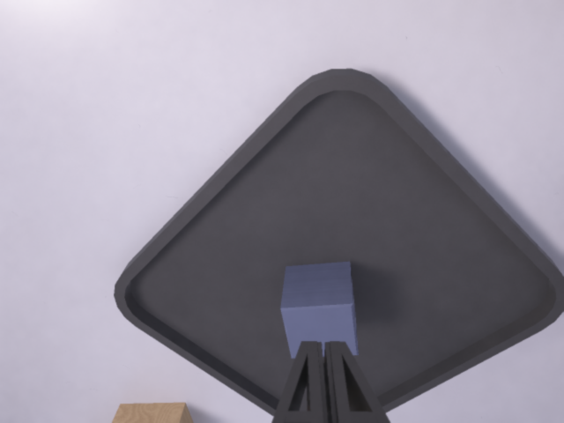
i need the depth for the cube at column 319, row 305
Report lengths in cm. A rough figure will do. Looks like 27 cm.
i need the depth for pixel column 481, row 353
Report lengths in cm. A rough figure will do. Looks like 32 cm.
i need the depth for pixel column 479, row 11
Report lengths in cm. A rough figure will do. Looks like 22 cm.
i need the depth for the tray at column 337, row 208
Report lengths in cm. A rough figure will do. Looks like 29 cm.
i need the depth for pixel column 373, row 140
Report lengths in cm. A rough figure will do. Looks like 26 cm.
i need the depth for pixel column 336, row 331
Report lengths in cm. A rough figure will do. Looks like 28 cm.
